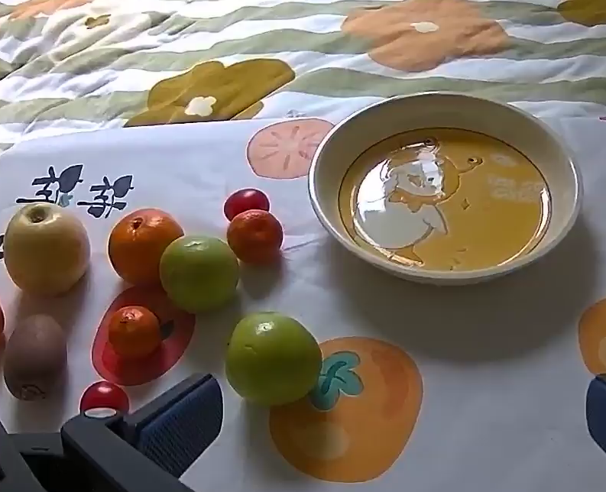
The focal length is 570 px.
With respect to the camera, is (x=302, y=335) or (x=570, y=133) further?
(x=570, y=133)

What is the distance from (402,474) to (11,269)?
32.2cm

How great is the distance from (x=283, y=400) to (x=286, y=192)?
193mm

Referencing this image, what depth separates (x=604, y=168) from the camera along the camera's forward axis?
431mm

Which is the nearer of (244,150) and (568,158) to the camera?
(568,158)

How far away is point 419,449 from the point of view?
30.9 cm

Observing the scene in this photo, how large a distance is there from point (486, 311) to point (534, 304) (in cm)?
3.4

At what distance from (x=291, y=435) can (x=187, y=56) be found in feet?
2.825

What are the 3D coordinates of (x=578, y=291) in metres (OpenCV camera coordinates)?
(0.188, 0.032, 0.358)

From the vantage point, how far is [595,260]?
0.373 m

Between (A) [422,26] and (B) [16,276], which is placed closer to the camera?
(B) [16,276]

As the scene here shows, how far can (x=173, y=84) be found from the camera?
0.959 m

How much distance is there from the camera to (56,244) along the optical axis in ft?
1.317

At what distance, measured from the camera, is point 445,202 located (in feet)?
1.392

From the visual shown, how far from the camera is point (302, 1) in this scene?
1.078 metres

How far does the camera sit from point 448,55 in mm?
894

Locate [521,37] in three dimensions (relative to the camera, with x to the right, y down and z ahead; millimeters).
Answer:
(377, -375, 910)

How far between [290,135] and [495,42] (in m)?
0.580

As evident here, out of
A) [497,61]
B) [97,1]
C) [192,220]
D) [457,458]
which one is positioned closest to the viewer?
[457,458]

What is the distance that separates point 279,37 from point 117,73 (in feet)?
1.056

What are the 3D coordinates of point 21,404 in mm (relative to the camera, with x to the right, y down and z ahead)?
(-209, 112, 367)

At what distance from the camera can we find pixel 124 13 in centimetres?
117.0

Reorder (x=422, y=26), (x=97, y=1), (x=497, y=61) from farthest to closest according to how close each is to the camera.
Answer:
(x=97, y=1) > (x=422, y=26) > (x=497, y=61)
